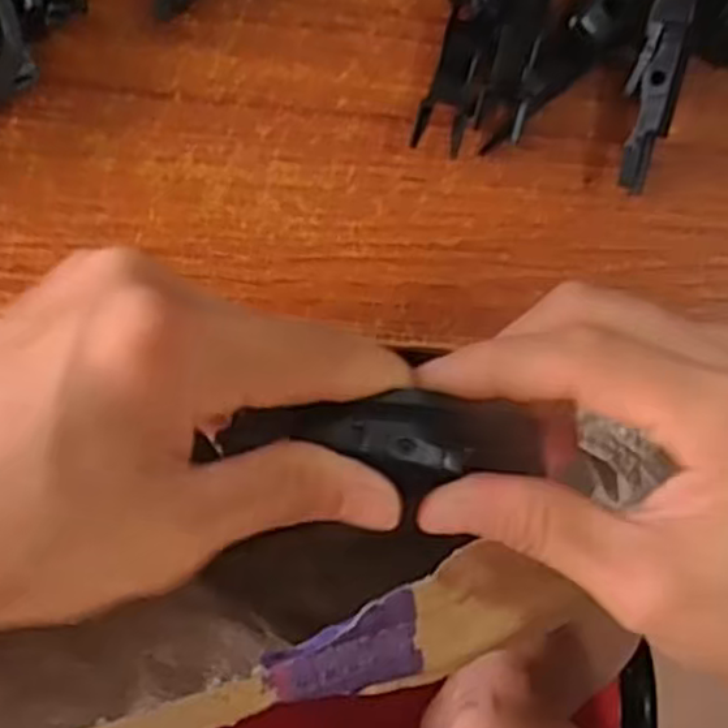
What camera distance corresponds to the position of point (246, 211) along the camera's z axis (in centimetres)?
25.6

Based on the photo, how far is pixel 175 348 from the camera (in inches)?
6.64

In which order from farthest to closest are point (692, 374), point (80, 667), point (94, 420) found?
point (80, 667) → point (692, 374) → point (94, 420)

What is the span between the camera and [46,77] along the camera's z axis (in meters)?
0.253

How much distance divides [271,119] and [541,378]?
113mm

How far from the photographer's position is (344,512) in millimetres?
204

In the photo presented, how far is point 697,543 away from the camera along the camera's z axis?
0.625ft

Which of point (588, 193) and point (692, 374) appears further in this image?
point (588, 193)

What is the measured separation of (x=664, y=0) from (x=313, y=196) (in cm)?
11.0

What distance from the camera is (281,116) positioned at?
256 mm

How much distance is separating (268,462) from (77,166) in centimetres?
11.2

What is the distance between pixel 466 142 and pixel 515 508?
0.109 metres

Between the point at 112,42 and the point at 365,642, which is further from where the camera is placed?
the point at 365,642

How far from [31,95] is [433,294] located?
0.122m

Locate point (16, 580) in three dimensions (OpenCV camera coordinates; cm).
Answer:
(-6.2, 3.9, 16.7)

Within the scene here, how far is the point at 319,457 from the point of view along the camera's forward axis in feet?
0.657

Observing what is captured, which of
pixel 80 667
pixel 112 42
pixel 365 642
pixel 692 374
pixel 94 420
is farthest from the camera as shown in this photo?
pixel 80 667

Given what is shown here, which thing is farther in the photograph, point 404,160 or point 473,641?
point 473,641

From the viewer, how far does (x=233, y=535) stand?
189 millimetres

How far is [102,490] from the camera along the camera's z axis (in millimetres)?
169

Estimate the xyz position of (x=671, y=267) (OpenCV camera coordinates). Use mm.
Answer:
(90, -28, 260)

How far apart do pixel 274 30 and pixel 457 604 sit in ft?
0.611

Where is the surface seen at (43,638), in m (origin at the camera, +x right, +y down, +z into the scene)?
(-0.124, 0.107, 0.359)
